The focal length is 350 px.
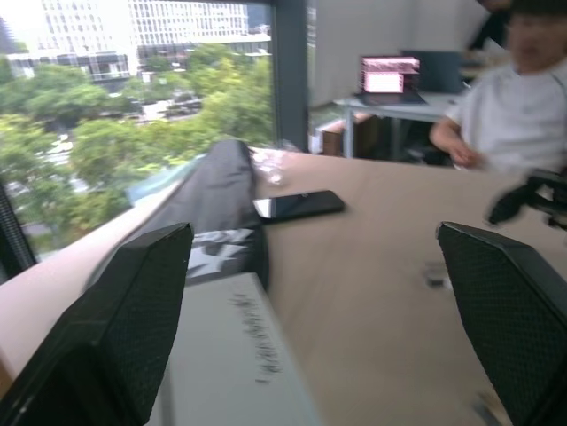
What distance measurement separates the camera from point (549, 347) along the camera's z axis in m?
0.061

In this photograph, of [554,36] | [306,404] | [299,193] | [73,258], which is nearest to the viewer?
[306,404]

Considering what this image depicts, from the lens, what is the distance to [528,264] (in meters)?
0.070

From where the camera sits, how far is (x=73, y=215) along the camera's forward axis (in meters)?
1.084

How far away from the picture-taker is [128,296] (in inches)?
2.49

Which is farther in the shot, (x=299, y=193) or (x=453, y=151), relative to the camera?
(x=453, y=151)

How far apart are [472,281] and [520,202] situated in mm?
311

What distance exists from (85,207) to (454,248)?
4.012ft

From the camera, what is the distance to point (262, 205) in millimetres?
587

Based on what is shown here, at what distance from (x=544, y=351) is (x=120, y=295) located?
3.01 inches

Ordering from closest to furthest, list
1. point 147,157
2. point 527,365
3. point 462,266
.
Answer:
1. point 527,365
2. point 462,266
3. point 147,157

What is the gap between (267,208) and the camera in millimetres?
585

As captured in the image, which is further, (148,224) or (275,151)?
(275,151)

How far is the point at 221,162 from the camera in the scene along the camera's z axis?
0.600 meters

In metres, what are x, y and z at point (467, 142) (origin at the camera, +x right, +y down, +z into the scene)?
(0.550, -0.213, 1.040)

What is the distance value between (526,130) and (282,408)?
108.2 centimetres

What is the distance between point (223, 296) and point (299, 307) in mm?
209

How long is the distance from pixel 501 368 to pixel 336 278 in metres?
0.381

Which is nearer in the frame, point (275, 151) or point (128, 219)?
point (128, 219)

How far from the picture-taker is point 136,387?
0.214 ft

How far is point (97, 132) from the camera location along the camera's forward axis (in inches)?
44.11

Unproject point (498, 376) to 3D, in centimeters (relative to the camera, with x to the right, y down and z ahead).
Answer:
(4.6, 3.5, 7.5)

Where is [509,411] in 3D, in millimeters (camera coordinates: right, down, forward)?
(46, 40, 70)
